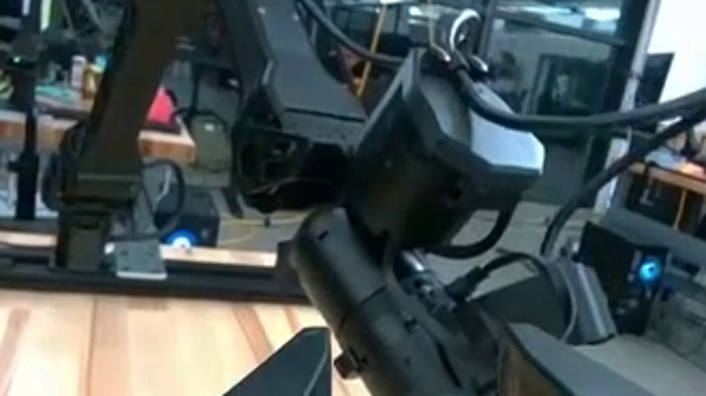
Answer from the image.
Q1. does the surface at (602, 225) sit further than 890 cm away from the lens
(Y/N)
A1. N

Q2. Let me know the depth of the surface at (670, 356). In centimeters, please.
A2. 336.9

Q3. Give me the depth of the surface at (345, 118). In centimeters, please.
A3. 38.5

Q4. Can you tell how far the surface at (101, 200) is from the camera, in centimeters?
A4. 69.0

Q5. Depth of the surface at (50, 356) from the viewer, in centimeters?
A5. 56.9

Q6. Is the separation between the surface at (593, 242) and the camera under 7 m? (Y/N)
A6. Y

